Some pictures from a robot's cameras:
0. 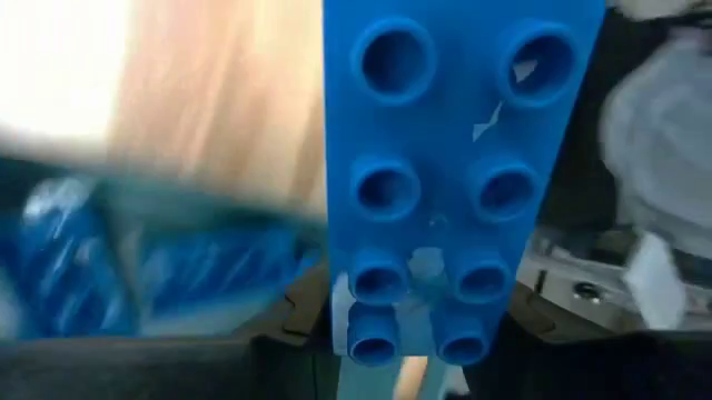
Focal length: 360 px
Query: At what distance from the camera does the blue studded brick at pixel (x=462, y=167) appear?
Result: 54 mm.
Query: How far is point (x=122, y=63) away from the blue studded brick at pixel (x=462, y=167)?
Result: 159 mm.
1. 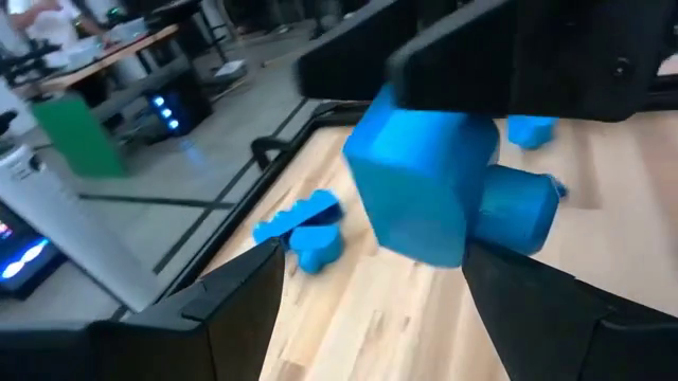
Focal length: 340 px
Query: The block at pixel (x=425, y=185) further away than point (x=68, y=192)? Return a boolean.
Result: False
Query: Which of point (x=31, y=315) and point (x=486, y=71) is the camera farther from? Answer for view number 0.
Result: Point (x=31, y=315).
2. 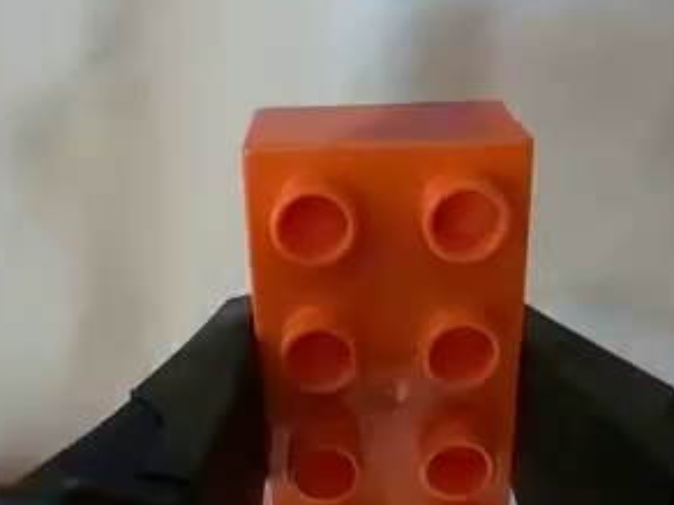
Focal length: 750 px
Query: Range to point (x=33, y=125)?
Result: 271 mm.
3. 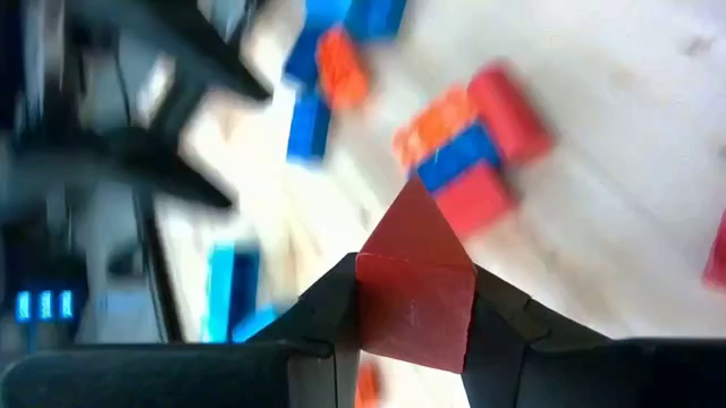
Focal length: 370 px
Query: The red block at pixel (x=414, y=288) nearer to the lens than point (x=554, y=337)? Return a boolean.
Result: False
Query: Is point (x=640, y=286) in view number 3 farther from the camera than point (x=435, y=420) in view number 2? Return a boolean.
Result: True
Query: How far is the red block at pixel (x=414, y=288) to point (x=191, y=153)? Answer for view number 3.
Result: 512 mm.
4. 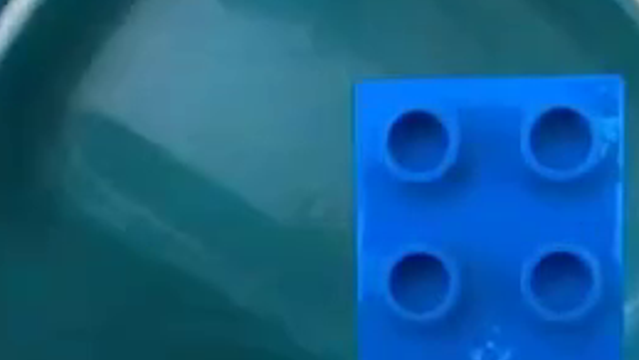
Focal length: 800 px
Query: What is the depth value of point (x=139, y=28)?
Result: 206 mm.
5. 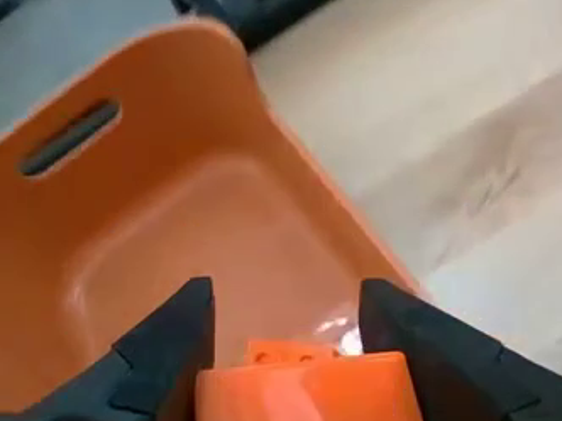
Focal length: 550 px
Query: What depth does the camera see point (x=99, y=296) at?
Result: 244 mm.
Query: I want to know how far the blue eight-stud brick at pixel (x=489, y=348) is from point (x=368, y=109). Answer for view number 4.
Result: 30 mm.
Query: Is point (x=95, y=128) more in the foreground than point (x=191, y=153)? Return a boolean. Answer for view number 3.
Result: True
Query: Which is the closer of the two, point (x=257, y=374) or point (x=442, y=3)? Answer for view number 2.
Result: Point (x=257, y=374).
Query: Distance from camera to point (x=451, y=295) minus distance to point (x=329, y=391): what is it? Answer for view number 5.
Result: 139 mm.
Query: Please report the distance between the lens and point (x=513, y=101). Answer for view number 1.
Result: 96 mm.
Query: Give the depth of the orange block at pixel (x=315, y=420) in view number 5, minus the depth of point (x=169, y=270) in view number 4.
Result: -153 mm.
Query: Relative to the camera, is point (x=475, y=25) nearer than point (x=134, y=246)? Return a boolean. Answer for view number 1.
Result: True
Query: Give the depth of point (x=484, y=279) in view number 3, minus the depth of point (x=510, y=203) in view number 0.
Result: 30 mm.
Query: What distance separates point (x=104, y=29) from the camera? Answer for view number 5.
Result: 1484 mm.
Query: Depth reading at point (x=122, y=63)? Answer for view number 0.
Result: 150 mm.
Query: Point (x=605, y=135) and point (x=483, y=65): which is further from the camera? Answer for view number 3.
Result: Point (x=483, y=65).
